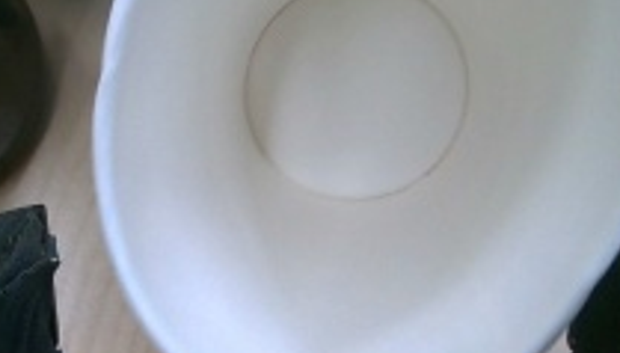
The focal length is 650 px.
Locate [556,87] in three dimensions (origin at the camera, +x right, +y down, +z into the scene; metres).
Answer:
(0.034, -0.012, 0.095)

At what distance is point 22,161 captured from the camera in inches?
7.68

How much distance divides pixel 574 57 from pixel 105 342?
14.2cm

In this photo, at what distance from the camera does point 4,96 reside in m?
0.191

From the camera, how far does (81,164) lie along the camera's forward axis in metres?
0.199

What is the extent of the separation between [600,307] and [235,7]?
7.1 centimetres

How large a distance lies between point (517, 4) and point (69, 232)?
14.2 centimetres

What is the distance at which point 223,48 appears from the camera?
11.0 cm

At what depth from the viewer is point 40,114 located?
202mm

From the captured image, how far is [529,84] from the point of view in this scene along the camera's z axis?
0.102m

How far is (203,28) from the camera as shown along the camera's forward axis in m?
0.102

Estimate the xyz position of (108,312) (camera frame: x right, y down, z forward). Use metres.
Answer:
(-0.059, 0.040, 0.182)

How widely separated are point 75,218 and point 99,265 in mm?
17

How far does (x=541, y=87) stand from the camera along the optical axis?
0.328ft

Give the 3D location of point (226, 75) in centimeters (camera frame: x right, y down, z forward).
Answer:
(-1.5, -1.7, 11.3)

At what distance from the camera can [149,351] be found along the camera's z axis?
180 mm

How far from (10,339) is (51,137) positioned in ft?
0.445
